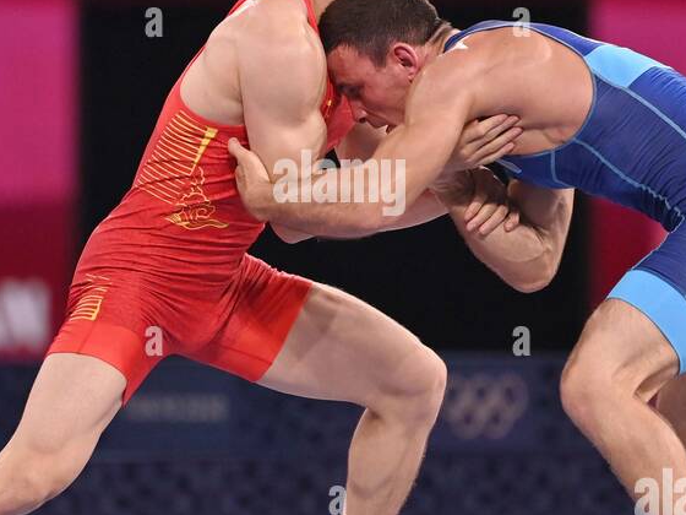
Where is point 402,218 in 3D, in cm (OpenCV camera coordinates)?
(12, -8, 435)

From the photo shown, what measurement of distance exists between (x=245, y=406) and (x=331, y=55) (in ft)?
10.4

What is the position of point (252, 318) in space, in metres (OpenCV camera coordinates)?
(-0.18, 0.12, 4.41)

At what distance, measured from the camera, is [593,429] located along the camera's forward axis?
12.9 feet

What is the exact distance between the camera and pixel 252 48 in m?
4.13

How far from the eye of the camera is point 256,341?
440 centimetres

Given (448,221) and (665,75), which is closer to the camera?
(665,75)

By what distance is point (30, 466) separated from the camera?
403 centimetres

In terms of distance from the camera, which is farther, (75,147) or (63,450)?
(75,147)

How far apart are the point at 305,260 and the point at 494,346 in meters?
0.88

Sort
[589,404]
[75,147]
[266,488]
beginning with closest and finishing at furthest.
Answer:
1. [589,404]
2. [266,488]
3. [75,147]

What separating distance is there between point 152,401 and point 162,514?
1.23 feet

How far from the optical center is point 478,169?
4382 mm

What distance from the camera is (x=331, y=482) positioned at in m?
7.01

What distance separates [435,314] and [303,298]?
14.8ft

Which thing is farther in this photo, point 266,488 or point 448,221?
point 448,221

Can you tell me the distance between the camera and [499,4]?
9017mm

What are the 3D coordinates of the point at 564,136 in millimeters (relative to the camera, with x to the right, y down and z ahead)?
(420, -229, 4144)

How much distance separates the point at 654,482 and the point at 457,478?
126 inches

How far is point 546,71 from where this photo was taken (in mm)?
4084

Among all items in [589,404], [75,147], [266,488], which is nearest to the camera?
[589,404]

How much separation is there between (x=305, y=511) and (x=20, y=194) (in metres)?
2.09

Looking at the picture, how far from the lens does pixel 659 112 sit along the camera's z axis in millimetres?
4151
